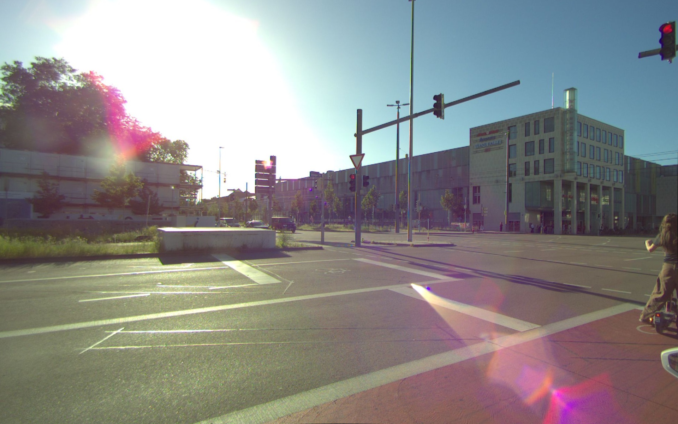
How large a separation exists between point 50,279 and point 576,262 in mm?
14182

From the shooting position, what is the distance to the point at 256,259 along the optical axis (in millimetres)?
10303

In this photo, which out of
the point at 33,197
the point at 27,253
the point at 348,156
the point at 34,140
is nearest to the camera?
the point at 27,253

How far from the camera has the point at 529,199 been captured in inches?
2509

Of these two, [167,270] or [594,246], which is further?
[594,246]

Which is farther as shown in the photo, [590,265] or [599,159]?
[599,159]

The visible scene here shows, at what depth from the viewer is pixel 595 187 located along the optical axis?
68380mm

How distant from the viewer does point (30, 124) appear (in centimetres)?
4631

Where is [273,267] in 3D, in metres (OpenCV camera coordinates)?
(-1.75, 1.32, 8.99)

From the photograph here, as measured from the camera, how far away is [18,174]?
37392 millimetres

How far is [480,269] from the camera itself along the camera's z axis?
9.39m

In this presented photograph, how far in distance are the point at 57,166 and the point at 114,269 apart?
4112 cm

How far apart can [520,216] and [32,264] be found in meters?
69.7

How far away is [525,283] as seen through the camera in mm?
7581

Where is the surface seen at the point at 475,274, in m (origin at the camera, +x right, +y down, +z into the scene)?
(3.36, 1.43, 8.69)

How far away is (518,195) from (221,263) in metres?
66.8

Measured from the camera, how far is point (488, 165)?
7023cm

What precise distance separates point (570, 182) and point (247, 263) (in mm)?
69304

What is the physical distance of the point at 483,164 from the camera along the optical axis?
71.1m

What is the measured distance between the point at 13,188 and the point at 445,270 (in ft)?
149

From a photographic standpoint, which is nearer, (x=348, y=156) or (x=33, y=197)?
(x=348, y=156)

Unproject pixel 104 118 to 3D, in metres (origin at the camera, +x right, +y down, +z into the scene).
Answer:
(-32.04, -12.44, 46.99)

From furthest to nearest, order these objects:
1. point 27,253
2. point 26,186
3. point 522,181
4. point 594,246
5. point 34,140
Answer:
point 522,181 > point 34,140 > point 26,186 > point 594,246 > point 27,253
